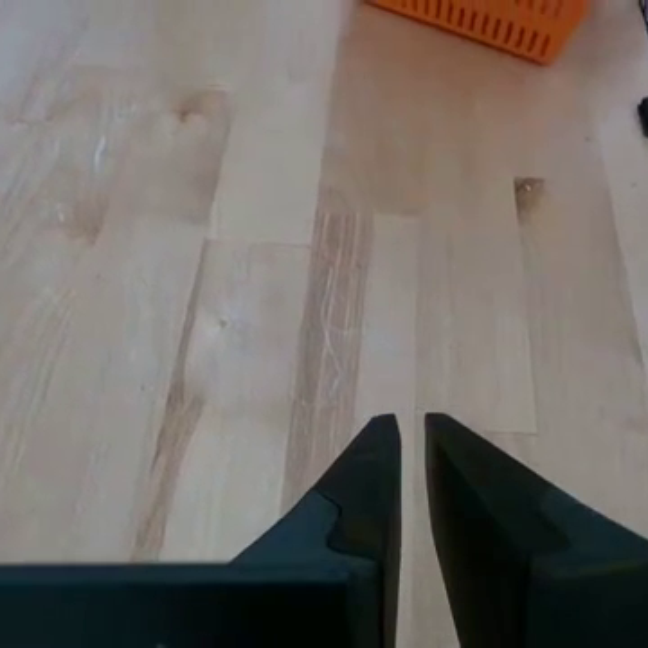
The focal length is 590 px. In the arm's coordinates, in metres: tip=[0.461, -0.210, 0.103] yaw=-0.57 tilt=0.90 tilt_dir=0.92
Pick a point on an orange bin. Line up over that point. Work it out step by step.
Orange bin: pixel (526, 27)
Spot straight below the gripper: (356, 542)
Offset right in the picture ≈ 0.088 m
Offset up in the picture ≈ 0.257 m
Picture right, in the arm's axes = (cos(yaw), sin(yaw)) = (cos(-0.57), sin(-0.57)) = (0.842, -0.540)
Picture up, in the arm's axes = (-sin(yaw), cos(yaw)) = (0.540, 0.842)
Move = offset right × picture right + offset up × picture up = 0.088 × (0.842, -0.540) + 0.257 × (0.540, 0.842) = (0.213, 0.169) m
New position = tip + move = (0.461, -0.210) + (0.213, 0.169) = (0.674, -0.041) m
Distance to move = √(0.213² + 0.169²) = 0.272 m
Lined up before the move (within 0.02 m)? 0.272 ≥ 0.02, so no
